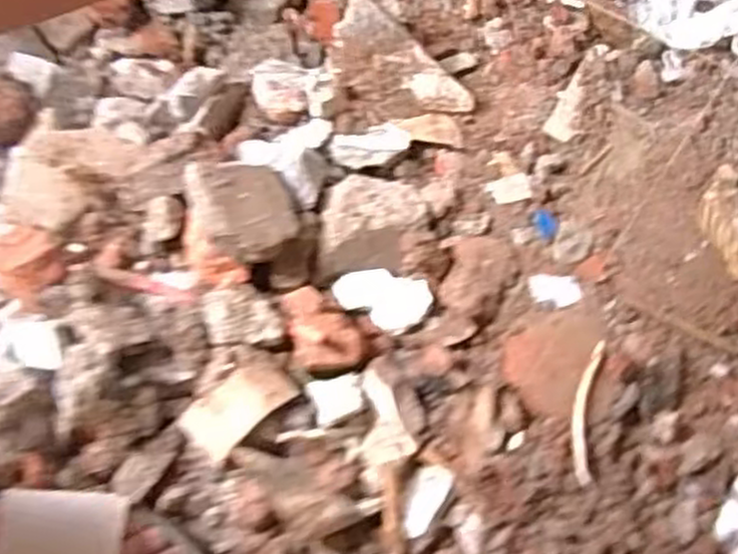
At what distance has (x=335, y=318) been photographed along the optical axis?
0.60 meters

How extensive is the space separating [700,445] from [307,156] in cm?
38.4

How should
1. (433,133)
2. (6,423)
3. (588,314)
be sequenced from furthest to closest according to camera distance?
(433,133), (588,314), (6,423)

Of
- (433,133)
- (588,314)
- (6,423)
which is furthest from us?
(433,133)

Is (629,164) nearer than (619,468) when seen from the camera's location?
No

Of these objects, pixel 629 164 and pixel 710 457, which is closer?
pixel 710 457

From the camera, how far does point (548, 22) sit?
2.328ft

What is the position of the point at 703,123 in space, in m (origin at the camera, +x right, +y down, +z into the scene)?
(0.294, -0.136, 0.659)

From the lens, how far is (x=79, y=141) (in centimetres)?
66.5

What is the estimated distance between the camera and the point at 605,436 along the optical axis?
1.884 feet

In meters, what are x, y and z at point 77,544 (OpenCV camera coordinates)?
(-0.185, 0.171, 0.525)

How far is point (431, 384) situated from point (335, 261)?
0.12 meters

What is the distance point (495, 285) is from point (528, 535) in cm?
19.1

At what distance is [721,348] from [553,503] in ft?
0.62

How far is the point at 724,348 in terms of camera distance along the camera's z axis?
603 mm

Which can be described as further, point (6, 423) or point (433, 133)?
point (433, 133)

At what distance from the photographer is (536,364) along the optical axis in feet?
1.95

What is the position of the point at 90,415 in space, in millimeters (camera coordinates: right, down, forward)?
(-186, 93, 552)

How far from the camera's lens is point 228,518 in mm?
578

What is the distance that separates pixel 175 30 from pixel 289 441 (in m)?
0.42

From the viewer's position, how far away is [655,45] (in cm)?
70.6

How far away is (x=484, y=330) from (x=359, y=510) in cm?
16.4

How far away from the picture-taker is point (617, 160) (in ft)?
2.15
